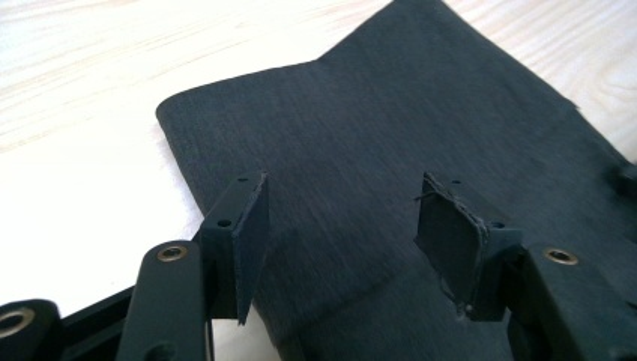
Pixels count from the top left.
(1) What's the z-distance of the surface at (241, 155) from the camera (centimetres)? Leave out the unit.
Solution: 17
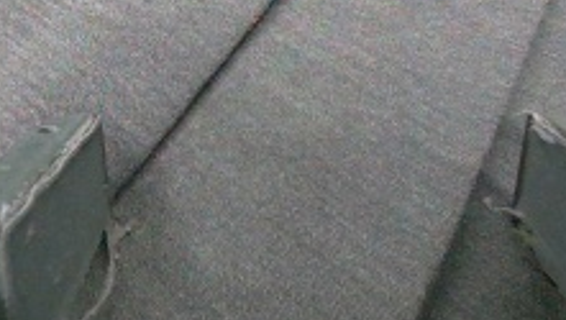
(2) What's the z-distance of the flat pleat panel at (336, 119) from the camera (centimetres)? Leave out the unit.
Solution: 13
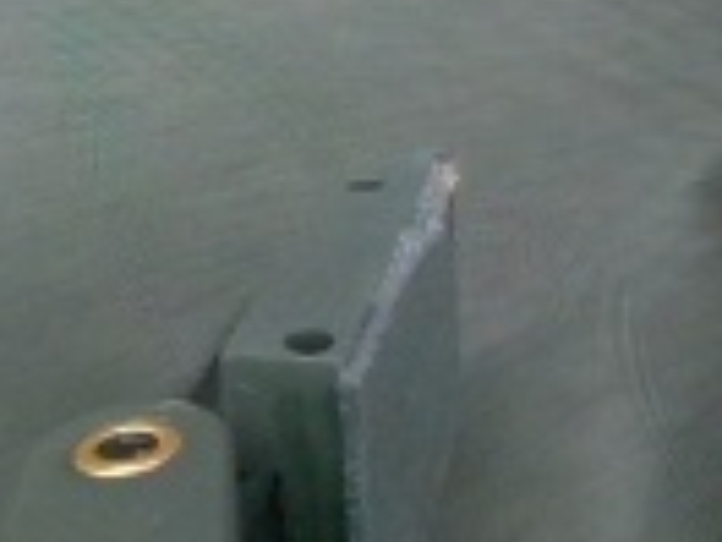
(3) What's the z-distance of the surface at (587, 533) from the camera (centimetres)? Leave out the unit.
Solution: 15
